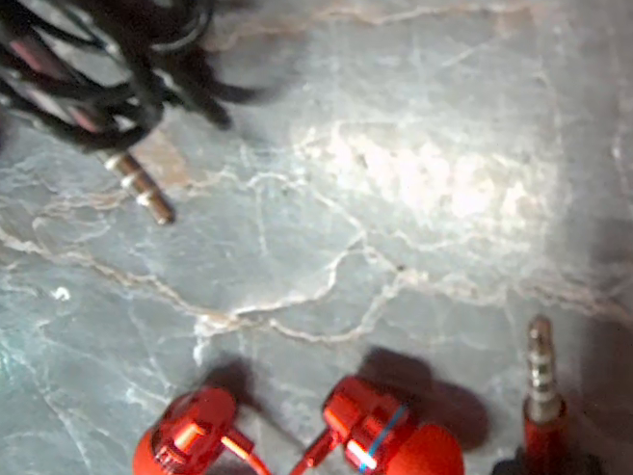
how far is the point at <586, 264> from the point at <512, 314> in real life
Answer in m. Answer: 0.014 metres
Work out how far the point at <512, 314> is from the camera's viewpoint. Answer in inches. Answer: About 3.8 inches.
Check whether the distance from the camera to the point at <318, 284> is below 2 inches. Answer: no
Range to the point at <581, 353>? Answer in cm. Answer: That's 9.2 centimetres.
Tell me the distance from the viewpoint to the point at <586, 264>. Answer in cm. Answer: Roughly 8.6 centimetres.
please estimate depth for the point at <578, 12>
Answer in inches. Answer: Around 2.9 inches.
